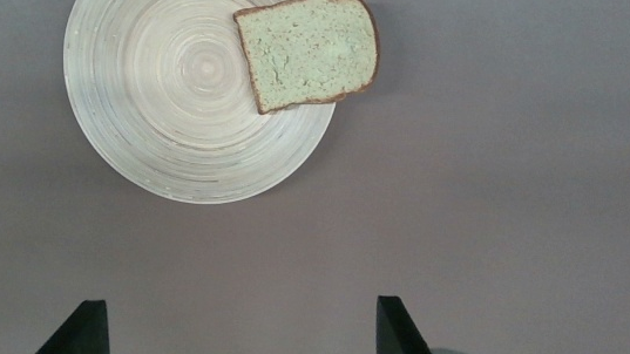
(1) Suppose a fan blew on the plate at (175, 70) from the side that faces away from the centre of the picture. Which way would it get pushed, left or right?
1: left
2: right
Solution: 2
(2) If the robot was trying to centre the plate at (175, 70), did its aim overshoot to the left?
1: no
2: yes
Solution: 1
